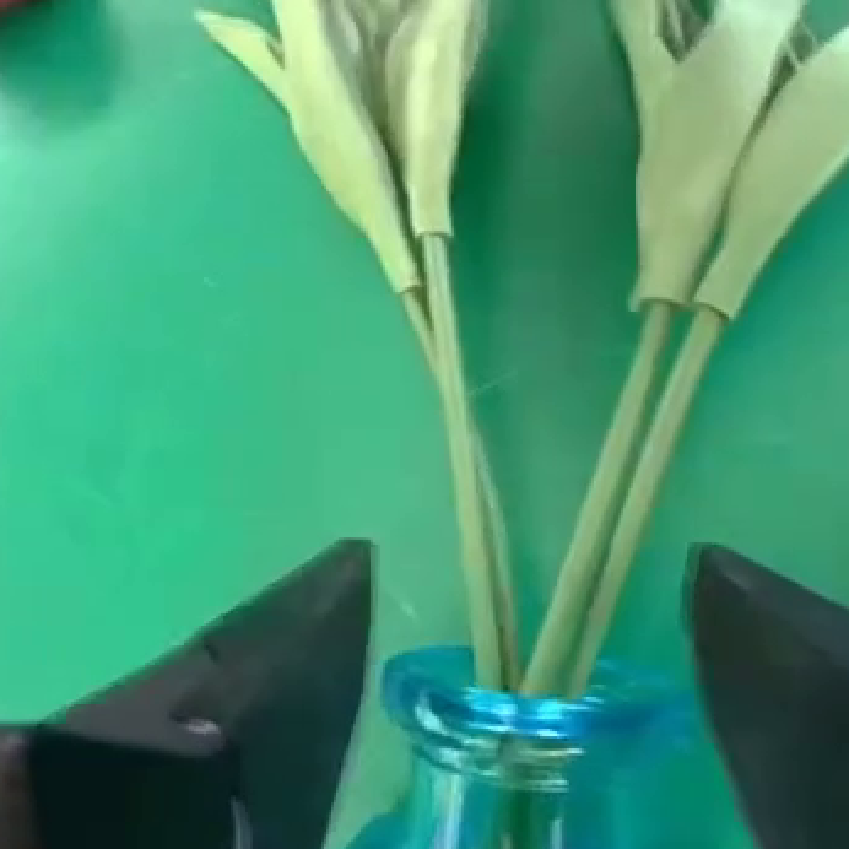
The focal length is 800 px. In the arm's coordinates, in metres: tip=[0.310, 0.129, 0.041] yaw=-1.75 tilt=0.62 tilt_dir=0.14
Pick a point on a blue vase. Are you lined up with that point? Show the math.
Blue vase: pixel (499, 771)
Where the gripper would land if lowered straight down: (545, 596)
Offset right in the image ≈ -0.008 m
Offset up in the image ≈ -0.028 m
Image right, in the arm's axes = (cos(yaw), sin(yaw)) = (cos(-1.75), sin(-1.75)) = (-0.178, -0.984)
Image up, in the arm's axes = (-sin(yaw), cos(yaw)) = (0.984, -0.178)
Move = offset right × image right + offset up × image up = -0.008 × (-0.178, -0.984) + (-0.028) × (0.984, -0.178) = (-0.026, 0.013) m
Target = tip + move = (0.310, 0.129) + (-0.026, 0.013) = (0.284, 0.142) m
Distance to move = √((-0.026)² + 0.013²) = 0.029 m
Lined up (within 0.02 m)? 0.029 ≥ 0.02, so no
